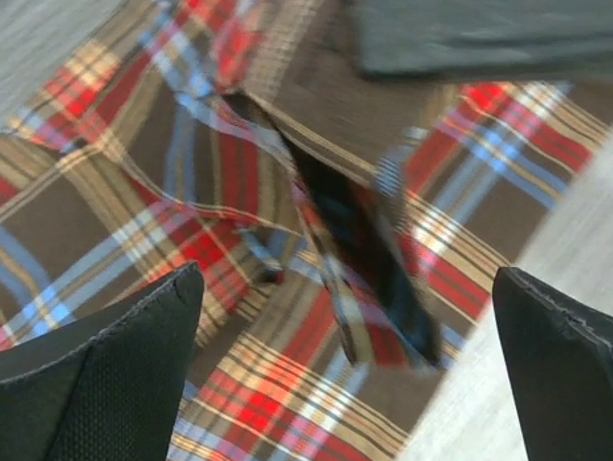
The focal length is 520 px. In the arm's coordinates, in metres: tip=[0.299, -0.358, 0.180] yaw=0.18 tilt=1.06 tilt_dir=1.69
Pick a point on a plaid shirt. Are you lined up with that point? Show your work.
Plaid shirt: pixel (98, 199)
Spot straight below the gripper: (329, 294)
Error right in the picture ≈ -0.126 m
Error up in the picture ≈ 0.051 m
Picture right, in the arm's axes = (cos(yaw), sin(yaw)) = (cos(0.18), sin(0.18)) = (0.984, 0.179)
Picture up, in the arm's axes = (-sin(yaw), cos(yaw)) = (-0.179, 0.984)
Move = error right * picture right + error up * picture up = -0.126 * (0.984, 0.179) + 0.051 * (-0.179, 0.984) = (-0.133, 0.028) m
Target = tip + move = (0.299, -0.358) + (-0.133, 0.028) = (0.166, -0.330) m
Distance to move = sqrt((-0.133)^2 + 0.028^2) = 0.136 m
Lined up (within 0.02 m)? 0.136 >= 0.02, so no
